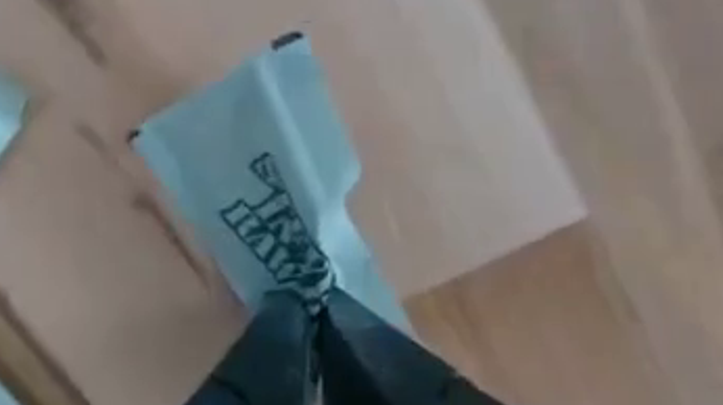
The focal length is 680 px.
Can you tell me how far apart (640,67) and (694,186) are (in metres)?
0.02

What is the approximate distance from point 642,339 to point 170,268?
75 millimetres

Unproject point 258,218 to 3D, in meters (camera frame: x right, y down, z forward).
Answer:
(-0.016, 0.002, 0.102)

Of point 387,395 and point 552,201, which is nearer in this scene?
point 387,395

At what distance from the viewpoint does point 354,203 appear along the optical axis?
0.11m

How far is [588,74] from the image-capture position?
0.10 m

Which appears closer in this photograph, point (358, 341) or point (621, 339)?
point (358, 341)

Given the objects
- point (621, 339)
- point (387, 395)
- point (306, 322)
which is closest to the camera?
point (387, 395)

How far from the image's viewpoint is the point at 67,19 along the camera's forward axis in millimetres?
96

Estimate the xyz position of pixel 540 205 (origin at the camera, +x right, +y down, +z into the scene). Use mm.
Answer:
(26, 0, 107)

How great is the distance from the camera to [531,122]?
103mm

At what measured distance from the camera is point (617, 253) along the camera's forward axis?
110 millimetres

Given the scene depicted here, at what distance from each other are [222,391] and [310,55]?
0.163ft

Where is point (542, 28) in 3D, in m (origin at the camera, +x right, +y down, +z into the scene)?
(0.024, -0.024, 0.100)

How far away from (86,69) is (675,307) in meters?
0.10

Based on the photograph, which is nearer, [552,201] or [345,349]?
[345,349]

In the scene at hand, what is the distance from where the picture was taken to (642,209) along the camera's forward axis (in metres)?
0.11

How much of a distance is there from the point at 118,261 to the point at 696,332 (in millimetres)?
92

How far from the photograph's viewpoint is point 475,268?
0.11 metres

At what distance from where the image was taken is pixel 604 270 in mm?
111

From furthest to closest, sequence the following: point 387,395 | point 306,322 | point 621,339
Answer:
1. point 621,339
2. point 306,322
3. point 387,395

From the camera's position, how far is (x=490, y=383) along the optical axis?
0.12 meters

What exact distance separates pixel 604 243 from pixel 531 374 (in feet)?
0.08
